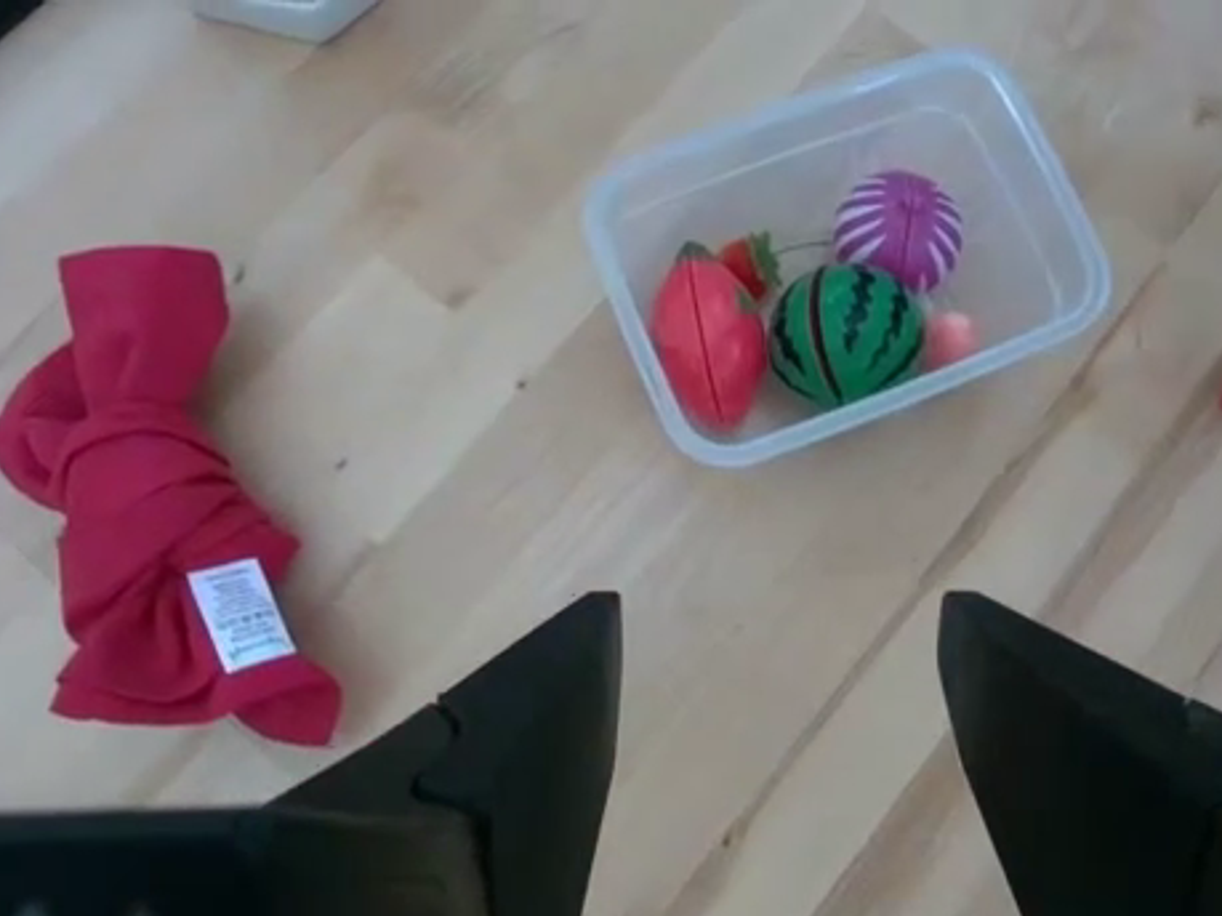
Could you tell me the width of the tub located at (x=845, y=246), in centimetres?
~12 cm.
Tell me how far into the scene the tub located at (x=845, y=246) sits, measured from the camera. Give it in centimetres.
~37 cm.
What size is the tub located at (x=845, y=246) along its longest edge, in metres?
~0.17 m.
